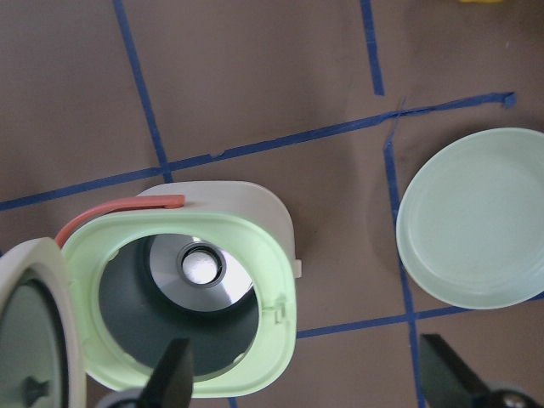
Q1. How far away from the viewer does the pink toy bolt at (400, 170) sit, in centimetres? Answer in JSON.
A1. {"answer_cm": null}

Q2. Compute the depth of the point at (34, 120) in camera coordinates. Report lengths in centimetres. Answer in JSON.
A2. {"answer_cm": 43.6}

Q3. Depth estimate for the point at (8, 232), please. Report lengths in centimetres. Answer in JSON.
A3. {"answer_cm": 47.7}

